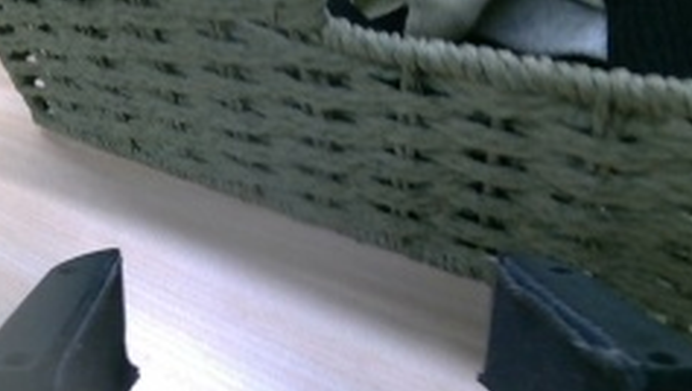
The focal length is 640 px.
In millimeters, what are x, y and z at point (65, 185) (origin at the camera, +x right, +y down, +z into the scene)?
(-106, -4, 229)

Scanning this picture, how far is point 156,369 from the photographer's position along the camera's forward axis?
0.566ft

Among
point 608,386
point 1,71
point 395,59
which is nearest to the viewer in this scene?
point 608,386

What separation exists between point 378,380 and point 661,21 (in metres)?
0.158

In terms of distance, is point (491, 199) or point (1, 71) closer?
point (491, 199)

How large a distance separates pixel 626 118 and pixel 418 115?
0.043 metres

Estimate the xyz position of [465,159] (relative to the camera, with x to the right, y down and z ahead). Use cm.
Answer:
(2.7, -0.8, 15.5)

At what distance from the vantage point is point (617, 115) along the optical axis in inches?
5.09

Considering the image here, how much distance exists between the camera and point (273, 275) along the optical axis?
192 millimetres

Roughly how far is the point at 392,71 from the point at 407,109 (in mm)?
10

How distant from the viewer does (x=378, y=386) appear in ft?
0.538

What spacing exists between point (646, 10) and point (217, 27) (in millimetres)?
151

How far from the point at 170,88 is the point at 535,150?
108 mm

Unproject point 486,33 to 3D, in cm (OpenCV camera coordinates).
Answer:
(4.9, -5.8, 24.6)

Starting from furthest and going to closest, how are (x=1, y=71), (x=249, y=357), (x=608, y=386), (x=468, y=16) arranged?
(x=1, y=71) → (x=468, y=16) → (x=249, y=357) → (x=608, y=386)

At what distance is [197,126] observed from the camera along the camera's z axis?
0.649ft

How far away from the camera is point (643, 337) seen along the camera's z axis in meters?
0.077

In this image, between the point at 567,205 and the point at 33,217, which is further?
the point at 33,217

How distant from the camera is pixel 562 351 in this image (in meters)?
0.082

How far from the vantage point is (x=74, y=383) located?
0.069 metres

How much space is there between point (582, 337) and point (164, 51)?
14.3 centimetres

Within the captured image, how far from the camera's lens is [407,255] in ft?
0.623

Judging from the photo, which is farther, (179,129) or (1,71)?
(1,71)
